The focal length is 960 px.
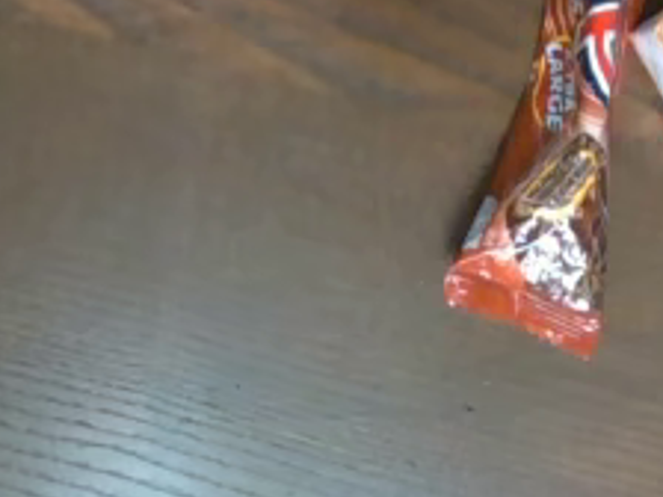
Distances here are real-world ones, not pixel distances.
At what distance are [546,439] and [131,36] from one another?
7.63 inches

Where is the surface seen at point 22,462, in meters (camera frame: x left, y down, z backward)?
(0.103, 0.071, -0.329)

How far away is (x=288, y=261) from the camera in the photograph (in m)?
0.324

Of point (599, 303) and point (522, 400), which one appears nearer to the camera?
point (599, 303)

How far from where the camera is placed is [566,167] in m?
0.293

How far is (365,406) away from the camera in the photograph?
0.326m

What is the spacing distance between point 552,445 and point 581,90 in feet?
0.396

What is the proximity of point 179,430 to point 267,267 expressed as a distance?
62 millimetres

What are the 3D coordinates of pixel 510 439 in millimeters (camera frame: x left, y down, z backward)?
(-61, 64, -327)

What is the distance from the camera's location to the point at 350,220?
0.322m

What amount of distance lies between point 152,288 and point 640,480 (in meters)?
0.178

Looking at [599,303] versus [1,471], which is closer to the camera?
[599,303]

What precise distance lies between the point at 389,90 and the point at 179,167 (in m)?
0.074

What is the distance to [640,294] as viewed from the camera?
0.323 metres

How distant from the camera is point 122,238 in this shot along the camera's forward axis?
324mm

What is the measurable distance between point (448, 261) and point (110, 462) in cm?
13.1

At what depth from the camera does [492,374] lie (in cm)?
32.5

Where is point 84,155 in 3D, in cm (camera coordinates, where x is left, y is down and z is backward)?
(8.1, -3.1, -32.2)

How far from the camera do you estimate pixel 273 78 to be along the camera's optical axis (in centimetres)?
32.0

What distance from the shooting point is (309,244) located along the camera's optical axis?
323 mm
